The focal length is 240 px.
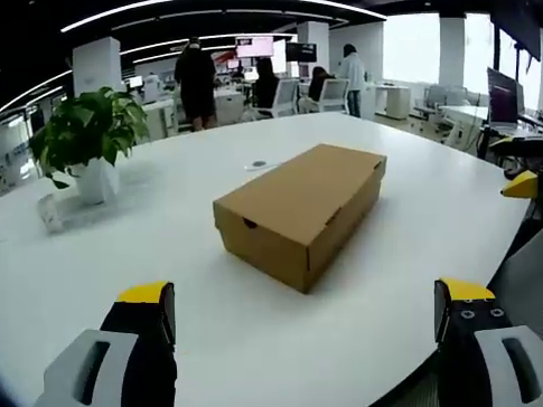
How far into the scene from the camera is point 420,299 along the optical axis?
0.798 feet

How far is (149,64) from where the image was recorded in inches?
205.79

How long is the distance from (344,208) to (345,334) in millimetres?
159

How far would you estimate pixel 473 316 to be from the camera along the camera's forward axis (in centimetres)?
5.8

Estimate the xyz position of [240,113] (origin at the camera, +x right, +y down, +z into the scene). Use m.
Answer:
(-0.475, -1.272, 3.204)

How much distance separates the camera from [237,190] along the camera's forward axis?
0.347 meters

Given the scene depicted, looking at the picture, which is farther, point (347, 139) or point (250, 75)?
point (250, 75)

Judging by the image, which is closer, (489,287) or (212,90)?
(489,287)

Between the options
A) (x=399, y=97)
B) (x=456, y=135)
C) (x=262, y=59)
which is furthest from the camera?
(x=399, y=97)

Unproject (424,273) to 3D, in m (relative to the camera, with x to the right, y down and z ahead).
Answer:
(0.213, 0.107, 0.276)

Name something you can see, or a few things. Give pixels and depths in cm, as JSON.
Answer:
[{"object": "single shoe box", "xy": [300, 210], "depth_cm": 29.0}, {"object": "white table", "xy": [221, 350], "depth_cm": 22.6}]

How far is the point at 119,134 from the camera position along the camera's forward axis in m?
0.502

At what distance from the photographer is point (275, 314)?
26.5 centimetres

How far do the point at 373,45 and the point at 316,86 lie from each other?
3.614 metres

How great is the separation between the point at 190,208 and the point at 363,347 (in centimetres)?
41.3

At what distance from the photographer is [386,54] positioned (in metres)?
4.450

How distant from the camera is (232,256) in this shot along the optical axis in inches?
14.19

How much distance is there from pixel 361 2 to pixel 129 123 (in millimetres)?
5965
